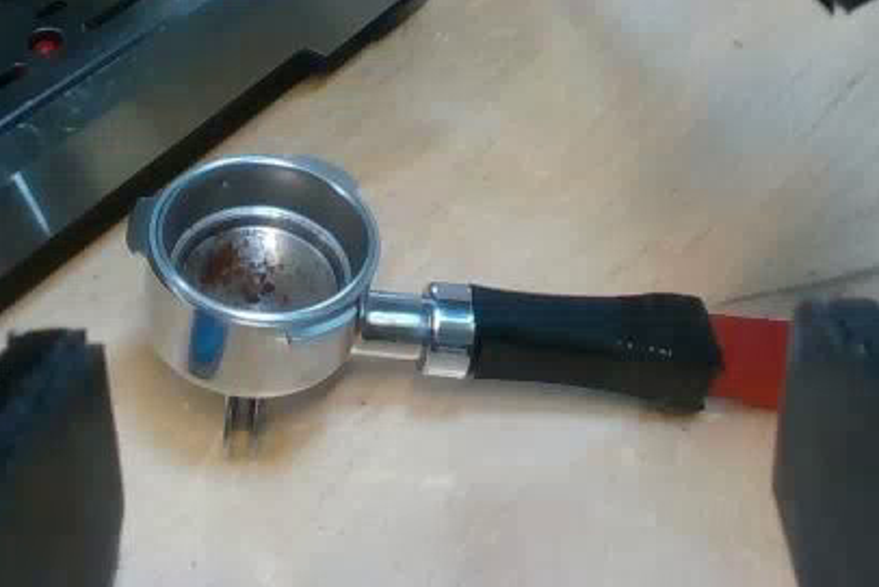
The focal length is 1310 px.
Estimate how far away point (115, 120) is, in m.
0.392
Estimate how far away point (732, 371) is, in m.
0.371
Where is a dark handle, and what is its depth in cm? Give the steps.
Pixel: (644, 345)
Edge pixels: (475, 344), (719, 353)
Apparent size = sqrt((719 - 475)^2 + (353 - 344)^2) = 244 px
True size ≈ 6.8 cm
Depth = focal length * true size / apparent size = 1310 * 6.8 / 244 = 36.5 cm
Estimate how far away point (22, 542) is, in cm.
9.5
